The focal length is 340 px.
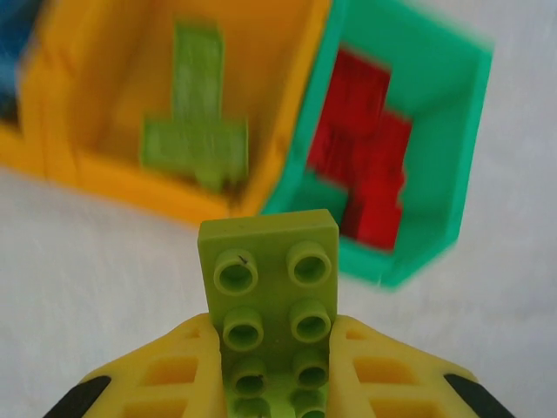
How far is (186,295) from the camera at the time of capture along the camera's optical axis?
0.798 feet

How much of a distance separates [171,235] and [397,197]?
0.556ft

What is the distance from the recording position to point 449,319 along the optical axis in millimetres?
300

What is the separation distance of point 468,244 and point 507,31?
0.734ft

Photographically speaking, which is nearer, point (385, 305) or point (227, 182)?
point (227, 182)

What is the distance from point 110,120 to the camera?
0.232 metres

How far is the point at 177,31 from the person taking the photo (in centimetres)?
21.5

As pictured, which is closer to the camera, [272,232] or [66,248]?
[272,232]

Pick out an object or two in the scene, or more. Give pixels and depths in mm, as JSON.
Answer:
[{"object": "lime green brick", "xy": [270, 261], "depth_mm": 79}, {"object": "end orange bin", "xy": [35, 131], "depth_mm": 172}, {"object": "green bin", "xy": [452, 165], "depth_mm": 227}]

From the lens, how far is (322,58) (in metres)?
0.198

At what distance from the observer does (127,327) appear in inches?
9.11

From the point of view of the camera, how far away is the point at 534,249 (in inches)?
13.11

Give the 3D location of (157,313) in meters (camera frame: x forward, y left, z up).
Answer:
(0.237, 0.081, -0.072)

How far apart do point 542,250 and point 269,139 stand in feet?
1.032

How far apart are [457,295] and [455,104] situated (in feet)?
0.551

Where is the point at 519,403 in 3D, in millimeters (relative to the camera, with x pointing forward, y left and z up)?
(314, -228, -179)

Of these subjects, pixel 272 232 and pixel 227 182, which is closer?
pixel 272 232

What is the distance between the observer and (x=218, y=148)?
0.689 feet
